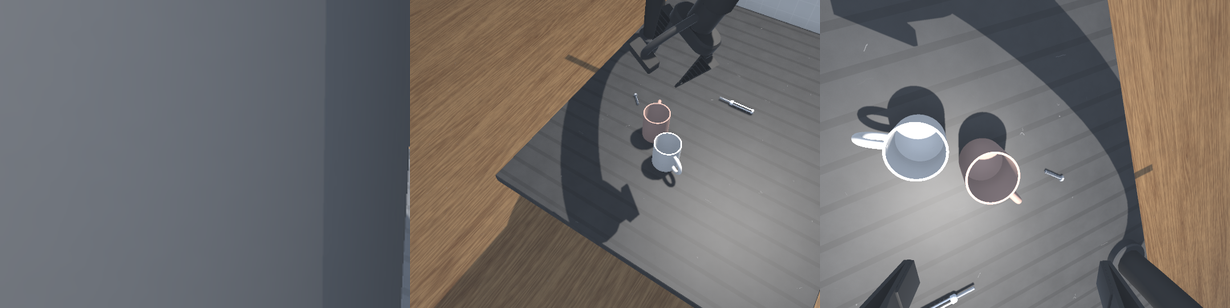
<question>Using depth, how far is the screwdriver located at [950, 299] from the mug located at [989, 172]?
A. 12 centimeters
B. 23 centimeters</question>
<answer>B.</answer>
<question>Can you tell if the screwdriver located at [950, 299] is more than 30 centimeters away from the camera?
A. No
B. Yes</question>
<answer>B.</answer>
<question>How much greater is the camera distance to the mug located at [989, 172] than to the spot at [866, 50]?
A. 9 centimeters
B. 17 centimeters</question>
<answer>A.</answer>
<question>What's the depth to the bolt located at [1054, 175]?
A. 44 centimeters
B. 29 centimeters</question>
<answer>A.</answer>
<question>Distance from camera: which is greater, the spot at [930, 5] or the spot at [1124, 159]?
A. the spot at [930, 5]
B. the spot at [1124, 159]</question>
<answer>B.</answer>
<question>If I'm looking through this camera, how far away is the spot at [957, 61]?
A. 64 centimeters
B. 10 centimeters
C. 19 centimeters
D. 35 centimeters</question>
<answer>D.</answer>
